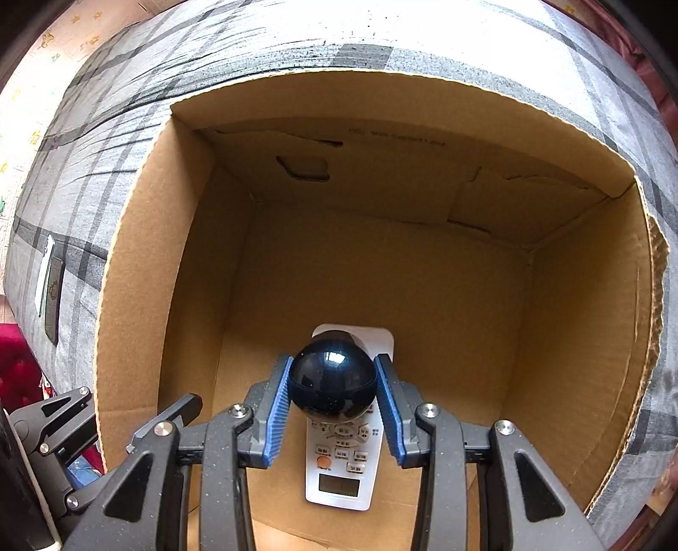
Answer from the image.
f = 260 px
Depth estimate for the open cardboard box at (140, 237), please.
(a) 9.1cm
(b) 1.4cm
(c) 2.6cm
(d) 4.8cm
(a)
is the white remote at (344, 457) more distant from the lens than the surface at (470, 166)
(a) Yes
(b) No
(a)
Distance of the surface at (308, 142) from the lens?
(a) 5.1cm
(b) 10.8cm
(b)
